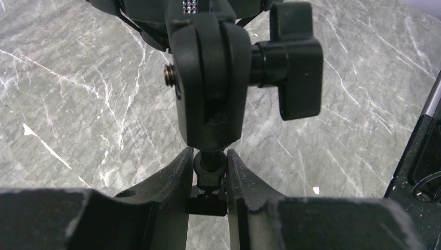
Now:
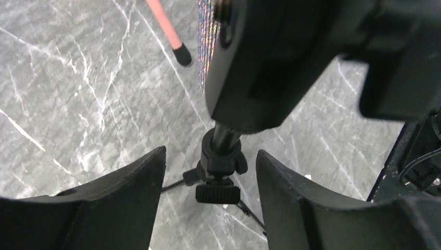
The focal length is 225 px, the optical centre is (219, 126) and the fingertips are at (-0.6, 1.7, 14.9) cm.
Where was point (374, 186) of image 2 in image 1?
[384, 196]
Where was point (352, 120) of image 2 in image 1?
[357, 132]
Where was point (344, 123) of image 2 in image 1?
[350, 135]
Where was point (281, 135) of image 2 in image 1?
[288, 148]
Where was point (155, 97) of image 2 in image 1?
[168, 117]
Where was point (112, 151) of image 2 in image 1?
[130, 168]
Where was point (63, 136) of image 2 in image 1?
[87, 155]
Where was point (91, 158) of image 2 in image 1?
[111, 175]
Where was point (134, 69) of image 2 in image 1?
[149, 93]
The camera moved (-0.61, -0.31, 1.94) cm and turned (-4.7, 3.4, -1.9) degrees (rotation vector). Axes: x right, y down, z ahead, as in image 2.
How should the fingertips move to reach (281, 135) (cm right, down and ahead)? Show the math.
Same point in image 1: (288, 148)
Lens distortion: small
Without the rotation = (288, 148) rotated by (4.7, -3.4, 1.9) degrees = (273, 131)
Parallax in x = 273 - 281 = -8 px, too small to triangulate
Estimated depth ≈ 28.9 cm
Right of the camera = (x - centre x) * depth / focal length = (281 - 219) * 28.9 / 225 = 8.0 cm
Down from the camera = (y - centre y) * depth / focal length = (135 - 126) * 28.9 / 225 = 1.2 cm
Offset = (right, down, depth) - fingertips = (8.0, 1.2, 28.9) - (-0.6, 1.7, 14.9) = (8.6, -0.5, 14.0) cm
Between the fingers? no
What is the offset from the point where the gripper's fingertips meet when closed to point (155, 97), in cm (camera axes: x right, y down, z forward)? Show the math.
Same point in image 1: (168, 117)
Lens distortion: small
Without the rotation = (168, 117) rotated by (4.7, -3.4, 1.9) degrees = (154, 96)
Parallax in x = 154 - 155 = -1 px, too small to triangulate
Estimated depth ≈ 28.7 cm
Right of the camera = (x - centre x) * depth / focal length = (155 - 219) * 28.7 / 225 = -8.2 cm
Down from the camera = (y - centre y) * depth / focal length = (97 - 126) * 28.7 / 225 = -3.7 cm
Offset = (right, down, depth) - fingertips = (-8.2, -3.7, 28.7) - (-0.6, 1.7, 14.9) = (-7.6, -5.4, 13.8) cm
Between the fingers? no
